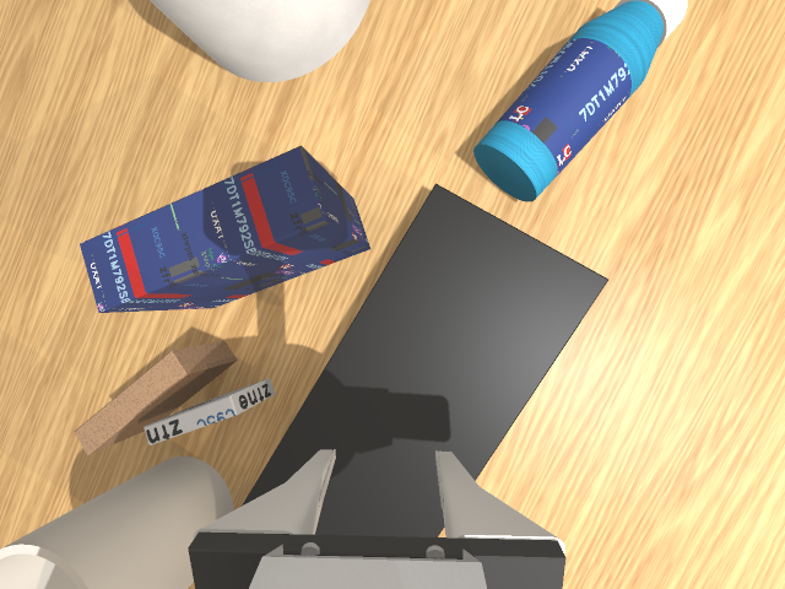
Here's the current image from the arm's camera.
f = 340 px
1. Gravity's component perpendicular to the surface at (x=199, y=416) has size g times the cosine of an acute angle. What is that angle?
0°.
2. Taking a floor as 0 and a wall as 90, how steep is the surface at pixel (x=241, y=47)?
88°.
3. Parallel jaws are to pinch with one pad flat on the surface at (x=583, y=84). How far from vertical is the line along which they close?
5°.
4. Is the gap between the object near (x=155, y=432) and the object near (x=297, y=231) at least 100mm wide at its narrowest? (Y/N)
N.
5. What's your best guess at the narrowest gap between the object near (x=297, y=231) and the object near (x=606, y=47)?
75mm.
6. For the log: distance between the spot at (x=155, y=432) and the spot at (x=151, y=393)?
24mm.
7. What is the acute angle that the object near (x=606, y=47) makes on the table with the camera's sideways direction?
48°.
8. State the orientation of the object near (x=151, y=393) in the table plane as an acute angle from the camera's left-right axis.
37°.
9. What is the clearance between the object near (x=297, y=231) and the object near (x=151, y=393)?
23mm.
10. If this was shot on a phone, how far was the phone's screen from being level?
10°.
